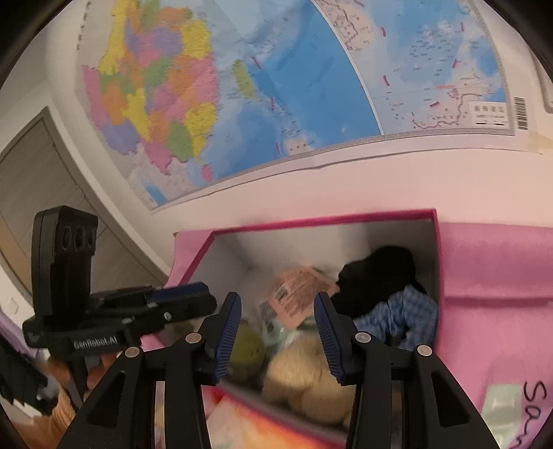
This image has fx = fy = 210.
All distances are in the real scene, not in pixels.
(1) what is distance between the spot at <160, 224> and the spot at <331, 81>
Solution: 75.5 cm
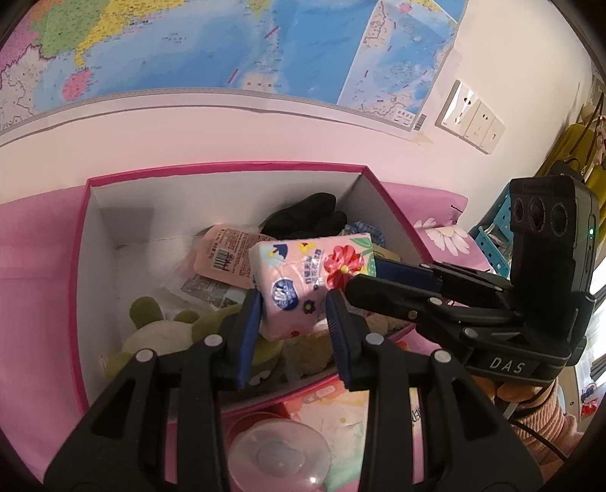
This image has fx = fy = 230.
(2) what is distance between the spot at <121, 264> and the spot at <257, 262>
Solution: 16.7 cm
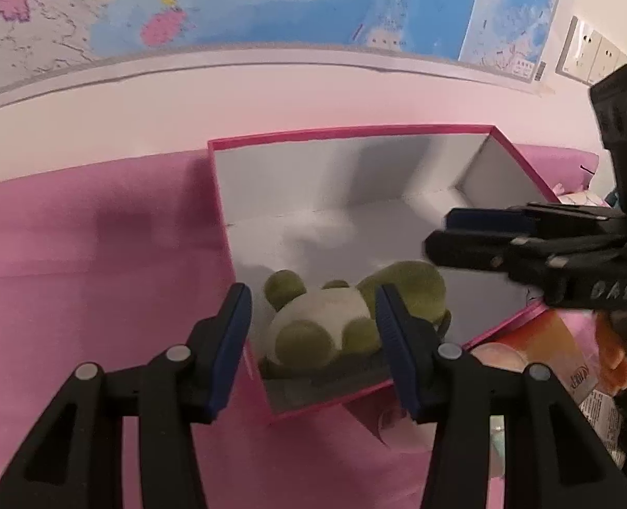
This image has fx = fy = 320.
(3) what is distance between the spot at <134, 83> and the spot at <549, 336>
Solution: 37.2 cm
